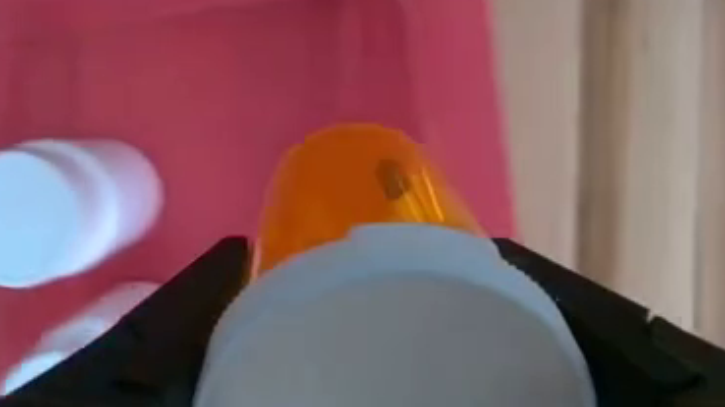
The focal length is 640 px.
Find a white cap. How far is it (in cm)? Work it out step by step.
Pixel: (393, 390)
Edges: (205, 364), (586, 364)
Size in the image = 586 - 205 = 381 px
True size ≈ 4.0 cm
Depth = focal length × true size / size in the image = 640 × 4.0 / 381 = 6.7 cm
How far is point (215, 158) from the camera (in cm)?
23.2
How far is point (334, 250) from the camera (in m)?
0.068
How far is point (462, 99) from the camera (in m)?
0.230
